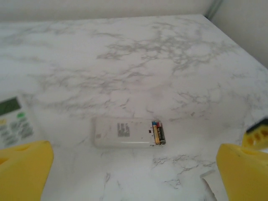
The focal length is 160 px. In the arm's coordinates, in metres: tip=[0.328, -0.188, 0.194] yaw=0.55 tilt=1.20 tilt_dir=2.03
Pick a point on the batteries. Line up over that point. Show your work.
Batteries: pixel (158, 133)
Where the gripper would land: (104, 196)
Gap right in the picture ≈ 0.085 m
Gap up in the picture ≈ 0.105 m
Picture right, in the arm's axes = (cos(yaw), sin(yaw)) = (cos(0.55), sin(0.55)) = (0.853, 0.523)
Picture up, in the arm's axes = (-sin(yaw), cos(yaw)) = (-0.523, 0.853)
Move = gap right * picture right + gap up * picture up = 0.085 * (0.853, 0.523) + 0.105 * (-0.523, 0.853) = (0.018, 0.134) m
New position = tip + move = (0.328, -0.188) + (0.018, 0.134) = (0.346, -0.054) m
Length of the move = sqrt(0.018^2 + 0.134^2) = 0.135 m
Lined up to begin with (within 0.02 m)? 0.135 >= 0.02, so no
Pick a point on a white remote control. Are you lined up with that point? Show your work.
White remote control: pixel (122, 133)
Where the gripper would land: (104, 196)
Gap right in the picture ≈ 0.016 m
Gap up in the picture ≈ 0.093 m
Picture right, in the arm's axes = (cos(yaw), sin(yaw)) = (cos(0.55), sin(0.55)) = (0.853, 0.523)
Picture up, in the arm's axes = (-sin(yaw), cos(yaw)) = (-0.523, 0.853)
Move = gap right * picture right + gap up * picture up = 0.016 * (0.853, 0.523) + 0.093 * (-0.523, 0.853) = (-0.035, 0.088) m
New position = tip + move = (0.328, -0.188) + (-0.035, 0.088) = (0.293, -0.100) m
Length of the move = sqrt((-0.035)^2 + 0.088^2) = 0.095 m
Lined up (within 0.02 m)? 0.095 >= 0.02, so no
